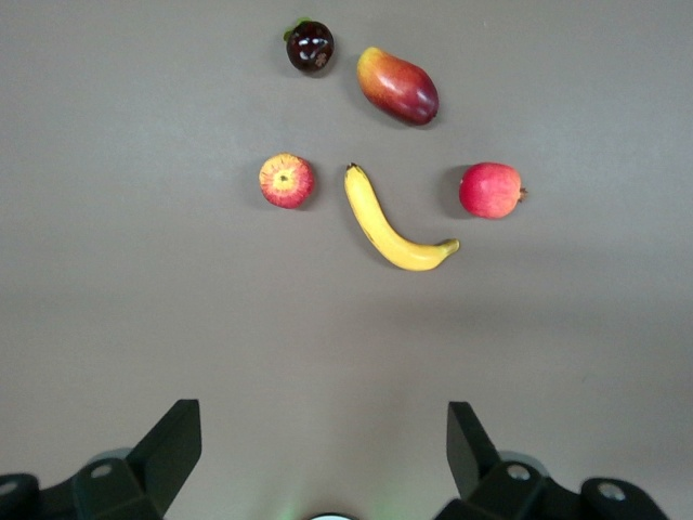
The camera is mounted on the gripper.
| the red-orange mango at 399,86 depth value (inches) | 21 |
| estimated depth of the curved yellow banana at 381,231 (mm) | 573 |
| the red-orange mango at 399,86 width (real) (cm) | 7 |
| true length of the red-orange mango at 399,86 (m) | 0.12 |
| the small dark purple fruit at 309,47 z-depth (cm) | 52 |
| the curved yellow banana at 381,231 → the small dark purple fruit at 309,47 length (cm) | 25 |
